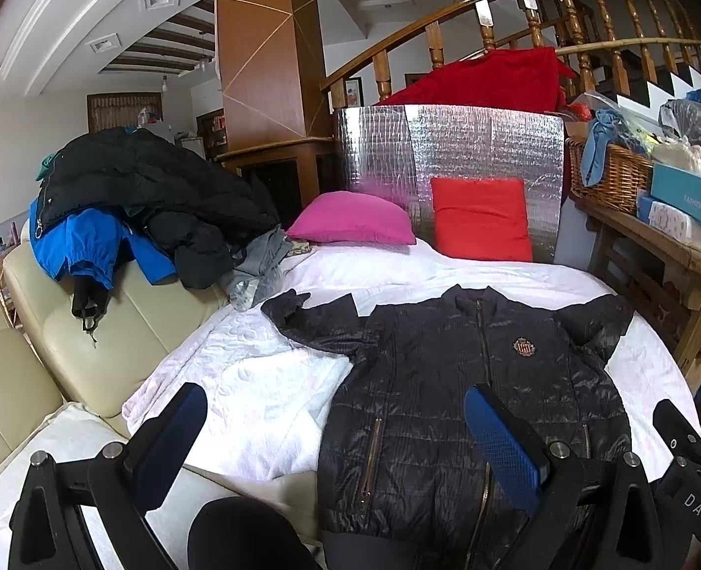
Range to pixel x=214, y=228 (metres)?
0.751
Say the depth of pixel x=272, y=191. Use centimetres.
120.4
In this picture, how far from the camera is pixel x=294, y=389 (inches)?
20.2
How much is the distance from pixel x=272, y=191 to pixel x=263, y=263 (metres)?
0.474
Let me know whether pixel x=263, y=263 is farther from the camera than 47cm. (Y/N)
Y
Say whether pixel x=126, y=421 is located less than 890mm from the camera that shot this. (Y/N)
Y
